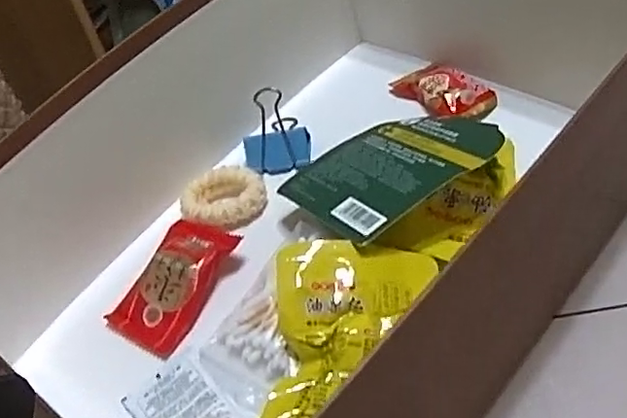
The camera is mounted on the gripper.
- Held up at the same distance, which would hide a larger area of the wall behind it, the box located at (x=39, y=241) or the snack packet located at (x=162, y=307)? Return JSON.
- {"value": "the box"}
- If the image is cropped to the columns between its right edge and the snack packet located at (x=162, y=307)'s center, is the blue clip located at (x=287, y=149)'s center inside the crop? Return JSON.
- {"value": "yes"}
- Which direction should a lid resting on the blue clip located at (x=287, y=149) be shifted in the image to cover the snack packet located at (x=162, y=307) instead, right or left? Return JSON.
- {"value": "left"}
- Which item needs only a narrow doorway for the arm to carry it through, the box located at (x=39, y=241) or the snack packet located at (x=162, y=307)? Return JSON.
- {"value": "the snack packet"}
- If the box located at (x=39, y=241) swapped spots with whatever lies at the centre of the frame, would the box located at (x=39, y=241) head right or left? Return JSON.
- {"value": "right"}
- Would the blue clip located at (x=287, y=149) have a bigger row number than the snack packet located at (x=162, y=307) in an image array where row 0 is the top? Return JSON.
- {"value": "no"}
